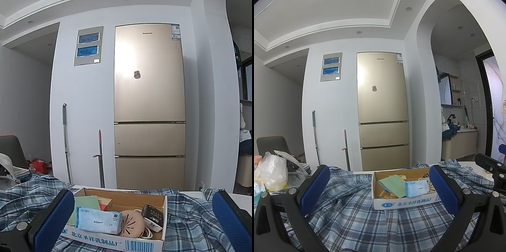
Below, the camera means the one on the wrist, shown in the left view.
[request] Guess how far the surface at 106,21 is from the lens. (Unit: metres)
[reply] 1.746 m
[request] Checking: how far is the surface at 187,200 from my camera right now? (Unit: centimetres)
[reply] 37.9 cm
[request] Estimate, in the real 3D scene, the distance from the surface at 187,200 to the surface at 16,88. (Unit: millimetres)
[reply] 3360 mm
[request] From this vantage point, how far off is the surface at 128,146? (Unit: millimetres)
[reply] 1206 mm
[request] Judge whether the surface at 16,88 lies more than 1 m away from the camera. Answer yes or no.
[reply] Yes
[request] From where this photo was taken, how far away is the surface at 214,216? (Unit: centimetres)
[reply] 26.4 cm
